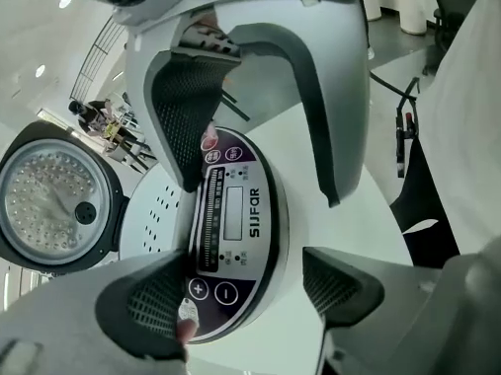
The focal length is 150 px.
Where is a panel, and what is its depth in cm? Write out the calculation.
Location: (233, 224)
Endpoints: (232, 240), (235, 187)
Size in pixels = sqrt((235 - 232)^2 + (240 - 187)^2) = 53 px
Physical size ≈ 3.9 cm
Depth = focal length * physical size / size in pixels = 150 * 3.9 / 53 = 11.0 cm
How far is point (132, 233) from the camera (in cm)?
26.0
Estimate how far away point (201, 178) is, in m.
0.12
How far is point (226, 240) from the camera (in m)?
0.10
